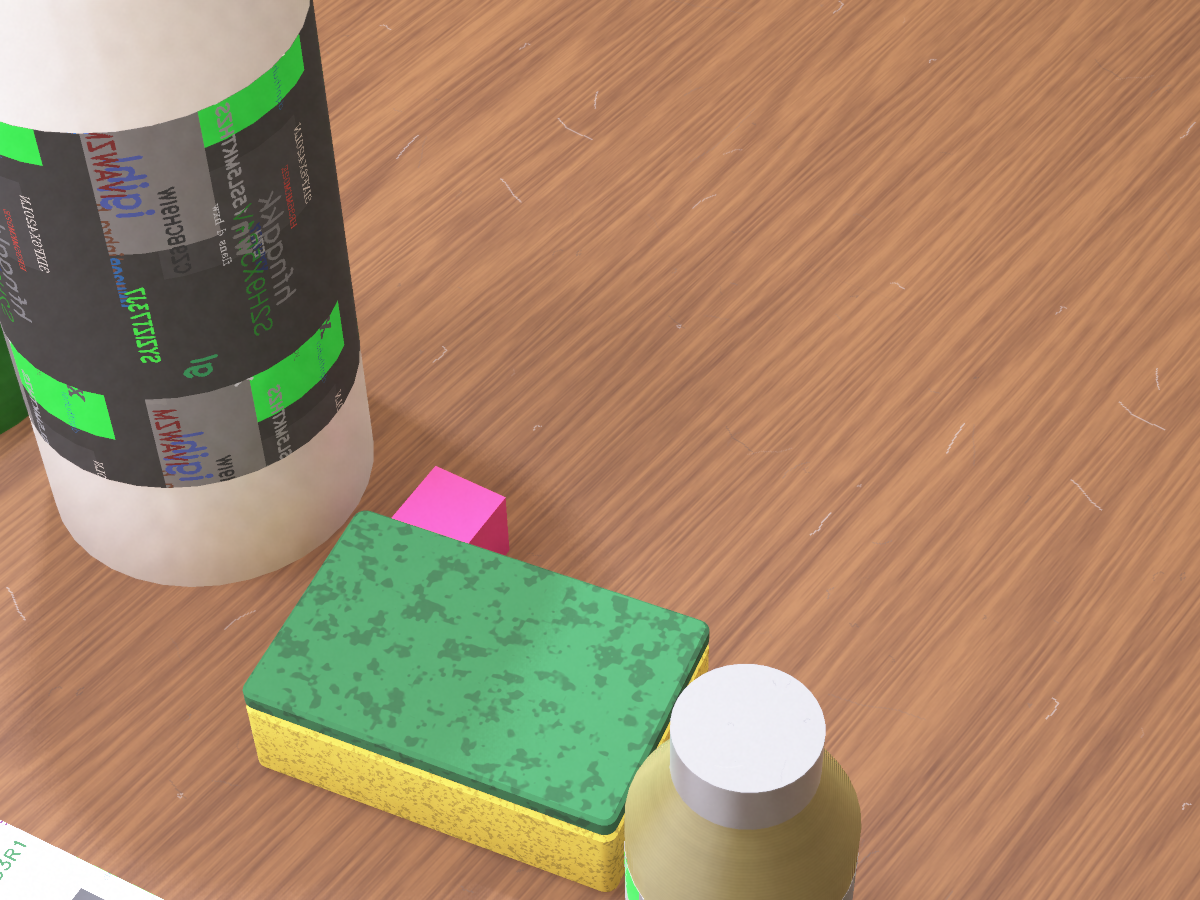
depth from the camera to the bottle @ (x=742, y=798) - 0.427 m.
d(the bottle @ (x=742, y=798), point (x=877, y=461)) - 0.207 m.
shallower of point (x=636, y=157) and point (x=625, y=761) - Point (x=625, y=761).
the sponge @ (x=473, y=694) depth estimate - 0.529 m.
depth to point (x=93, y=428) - 0.550 m.
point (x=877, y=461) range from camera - 0.617 m.
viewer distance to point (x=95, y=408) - 0.544 m.
